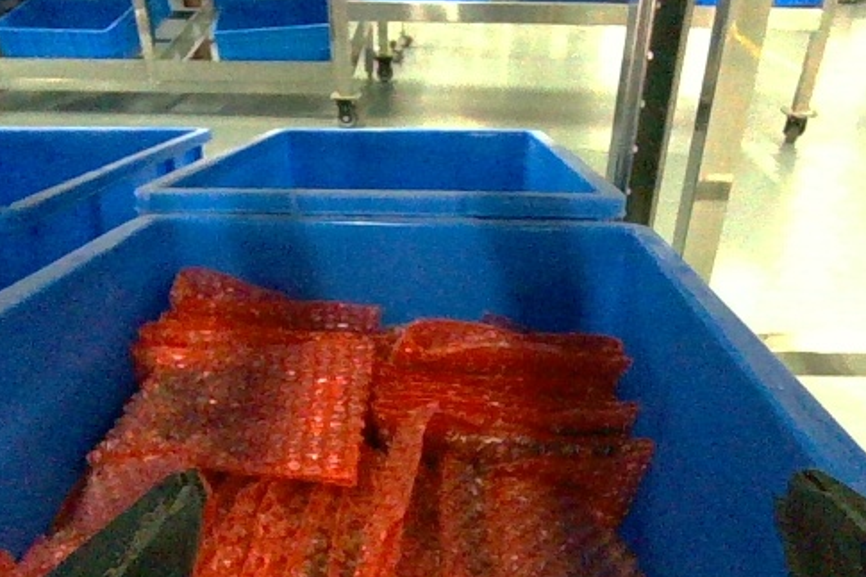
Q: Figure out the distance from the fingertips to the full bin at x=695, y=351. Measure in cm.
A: The full bin at x=695, y=351 sits 26.0cm from the gripper's fingertips.
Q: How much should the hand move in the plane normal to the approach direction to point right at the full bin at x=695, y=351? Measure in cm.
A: The in-plane displacement from the gripper axis to the full bin at x=695, y=351 amounts to 11.5cm right and 10.5cm down.
